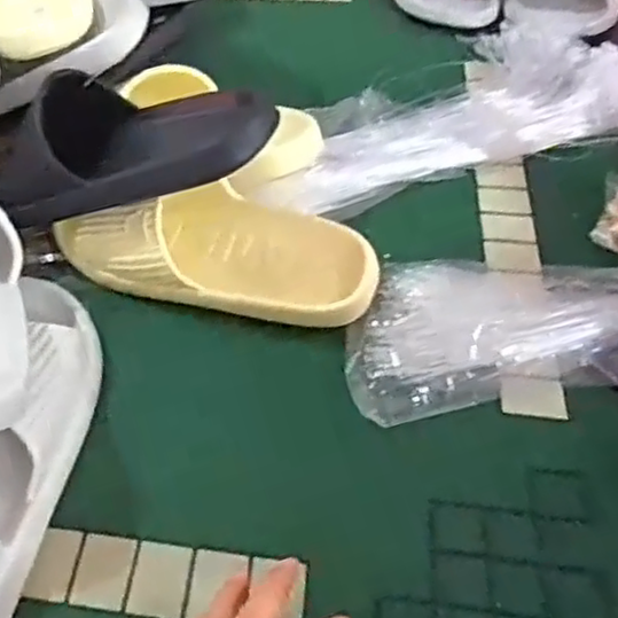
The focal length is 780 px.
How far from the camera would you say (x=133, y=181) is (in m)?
0.51

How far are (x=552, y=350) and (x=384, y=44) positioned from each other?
0.42 m

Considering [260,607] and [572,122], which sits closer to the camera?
[260,607]

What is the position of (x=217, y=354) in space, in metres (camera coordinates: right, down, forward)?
(-0.061, 0.030, 0.515)

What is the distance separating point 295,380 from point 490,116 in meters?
0.32

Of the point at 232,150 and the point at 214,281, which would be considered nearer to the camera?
the point at 232,150

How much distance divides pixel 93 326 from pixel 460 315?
0.25 meters

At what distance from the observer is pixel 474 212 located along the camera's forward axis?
628 millimetres

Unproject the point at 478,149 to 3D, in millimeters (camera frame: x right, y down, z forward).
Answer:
(140, -134, 666)

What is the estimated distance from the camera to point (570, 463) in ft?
1.60

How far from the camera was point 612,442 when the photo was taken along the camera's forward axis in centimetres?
49.7

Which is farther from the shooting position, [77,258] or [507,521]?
[77,258]

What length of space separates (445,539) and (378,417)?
0.257 feet

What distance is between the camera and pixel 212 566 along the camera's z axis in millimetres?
428

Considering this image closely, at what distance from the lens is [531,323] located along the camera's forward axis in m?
0.54

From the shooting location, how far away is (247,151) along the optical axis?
48.1 centimetres

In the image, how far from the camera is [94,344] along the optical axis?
510mm

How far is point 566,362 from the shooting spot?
524 millimetres

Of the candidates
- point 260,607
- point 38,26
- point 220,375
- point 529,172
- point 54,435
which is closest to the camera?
point 260,607

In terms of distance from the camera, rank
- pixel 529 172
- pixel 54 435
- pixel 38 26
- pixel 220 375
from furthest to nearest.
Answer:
1. pixel 529 172
2. pixel 38 26
3. pixel 220 375
4. pixel 54 435

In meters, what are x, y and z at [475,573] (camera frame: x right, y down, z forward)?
(0.086, 0.139, 0.436)

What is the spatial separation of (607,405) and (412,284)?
0.14 metres

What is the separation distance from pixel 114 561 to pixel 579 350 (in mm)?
315
